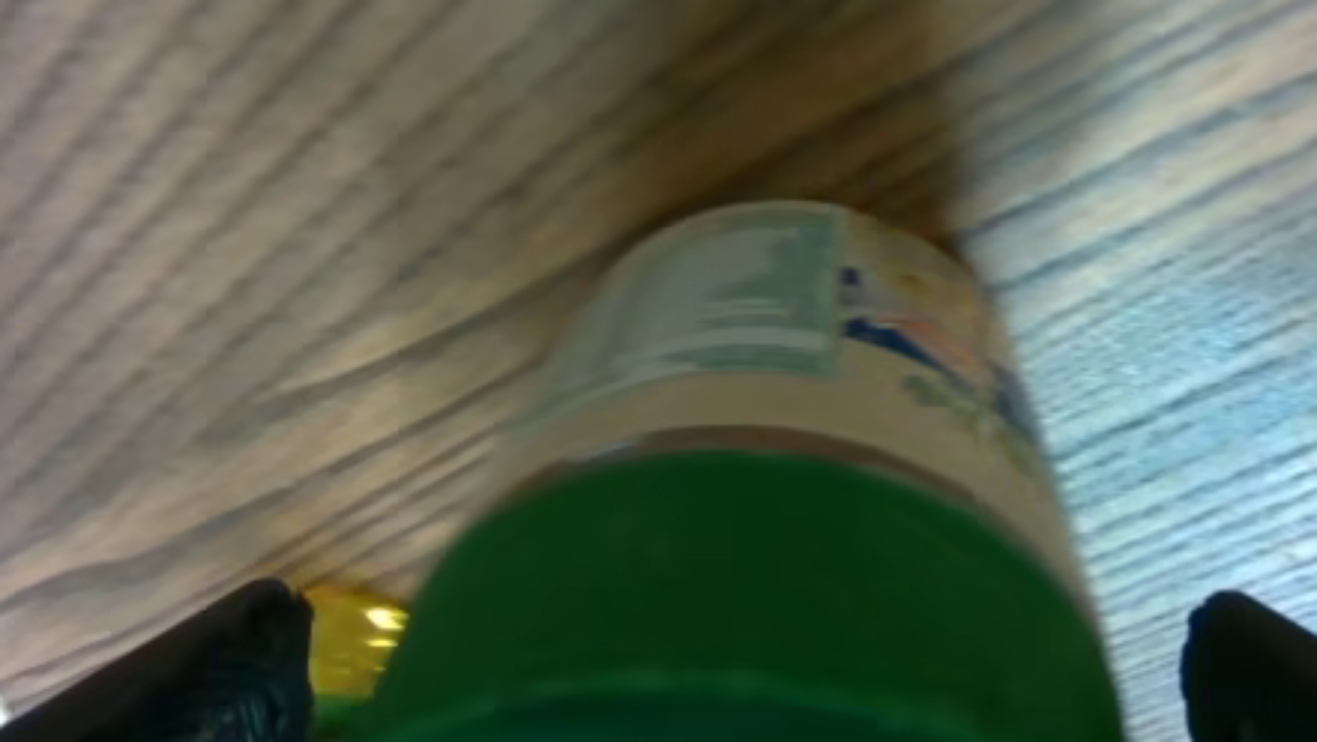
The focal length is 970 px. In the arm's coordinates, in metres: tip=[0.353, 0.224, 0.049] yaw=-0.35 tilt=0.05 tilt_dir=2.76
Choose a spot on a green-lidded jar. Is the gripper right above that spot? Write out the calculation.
Green-lidded jar: pixel (752, 629)
Where the gripper would land: (792, 365)
Error right in the image ≈ 0.000 m
Error up in the image ≈ 0.028 m, ignoring height (the point only appears below the landing spot because of the viewpoint)
Image right, in the arm's axes = (cos(yaw), sin(yaw)) = (cos(-0.35), sin(-0.35)) = (0.939, -0.343)
Image up, in the arm's axes = (-sin(yaw), cos(yaw)) = (0.343, 0.939)
Move = error right · image right + error up · image up = 0.000 · (0.939, -0.343) + 0.028 · (0.343, 0.939) = (0.010, 0.026) m
New position = tip + move = (0.353, 0.224) + (0.010, 0.026) = (0.363, 0.250) m
Length of the move = √(0.010² + 0.026²) = 0.028 m
Lined up (within 0.02 m)? 0.028 ≥ 0.02, so no
